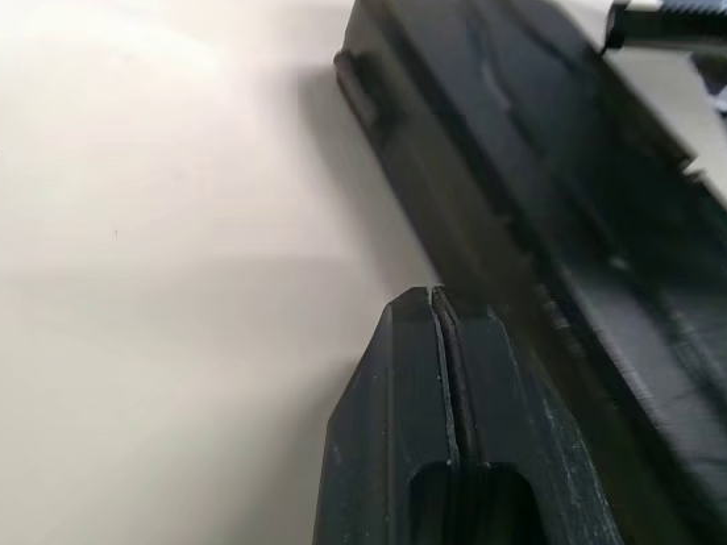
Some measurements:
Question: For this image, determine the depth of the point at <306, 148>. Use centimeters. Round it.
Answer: 13cm

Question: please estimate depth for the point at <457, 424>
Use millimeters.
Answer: 60mm

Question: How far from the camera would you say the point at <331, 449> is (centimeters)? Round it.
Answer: 6cm

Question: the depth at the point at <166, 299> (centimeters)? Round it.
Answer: 10cm

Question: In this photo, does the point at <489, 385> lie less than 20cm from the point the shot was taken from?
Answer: yes

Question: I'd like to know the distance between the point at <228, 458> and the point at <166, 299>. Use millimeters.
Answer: 31mm

